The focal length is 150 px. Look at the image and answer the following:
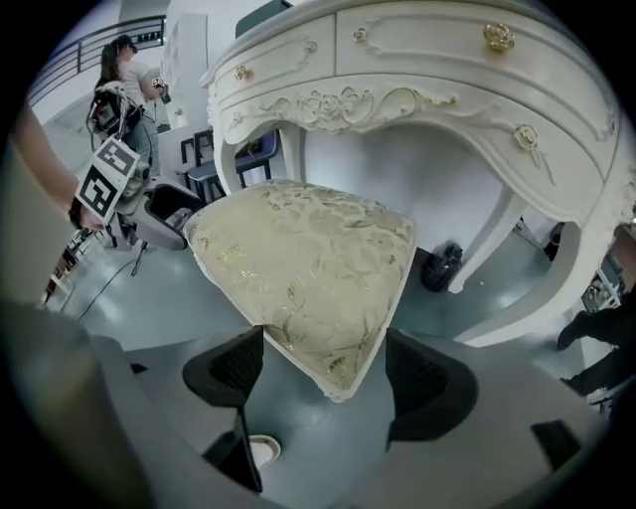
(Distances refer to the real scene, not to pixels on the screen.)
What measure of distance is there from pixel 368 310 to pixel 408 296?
58.0 centimetres

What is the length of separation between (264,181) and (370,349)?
13.90 inches

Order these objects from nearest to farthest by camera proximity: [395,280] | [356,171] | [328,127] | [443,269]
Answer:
[395,280] < [328,127] < [443,269] < [356,171]

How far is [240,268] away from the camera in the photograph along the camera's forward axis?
13.6 cm

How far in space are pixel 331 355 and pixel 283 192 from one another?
0.815ft

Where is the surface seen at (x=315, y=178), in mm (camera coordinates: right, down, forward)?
(-27, -418, 763)

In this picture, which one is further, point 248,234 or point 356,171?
point 356,171

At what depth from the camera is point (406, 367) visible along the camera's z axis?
0.197 feet

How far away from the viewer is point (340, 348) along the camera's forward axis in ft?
0.323

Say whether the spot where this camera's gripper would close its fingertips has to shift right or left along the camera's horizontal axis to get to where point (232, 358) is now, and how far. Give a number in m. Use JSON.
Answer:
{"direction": "left", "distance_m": 0.033}

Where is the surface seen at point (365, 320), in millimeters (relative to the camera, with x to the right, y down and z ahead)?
(34, 50, 107)

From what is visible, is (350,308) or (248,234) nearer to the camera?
(350,308)

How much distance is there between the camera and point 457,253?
450 millimetres

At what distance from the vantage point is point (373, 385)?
1.215 ft

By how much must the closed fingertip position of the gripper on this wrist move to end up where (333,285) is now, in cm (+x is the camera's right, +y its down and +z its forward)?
(1.8, -2.7, 1.6)

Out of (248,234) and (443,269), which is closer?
(248,234)

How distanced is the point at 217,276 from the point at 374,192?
667 mm

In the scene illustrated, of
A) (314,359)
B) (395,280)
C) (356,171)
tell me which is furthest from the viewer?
(356,171)

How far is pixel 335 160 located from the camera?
63.1 centimetres

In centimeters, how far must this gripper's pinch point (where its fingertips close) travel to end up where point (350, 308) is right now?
3.2

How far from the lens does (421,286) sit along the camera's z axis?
1.946 ft

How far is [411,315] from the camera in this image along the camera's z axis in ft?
1.670

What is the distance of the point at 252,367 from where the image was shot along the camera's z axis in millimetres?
69

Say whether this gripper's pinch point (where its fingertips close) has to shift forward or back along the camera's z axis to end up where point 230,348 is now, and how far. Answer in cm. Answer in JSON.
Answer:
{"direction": "back", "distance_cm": 5.2}

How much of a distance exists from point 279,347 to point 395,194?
662mm

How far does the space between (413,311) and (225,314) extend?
30.43 inches

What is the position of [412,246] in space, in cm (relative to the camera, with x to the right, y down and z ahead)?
(12.2, -1.2, 17.9)
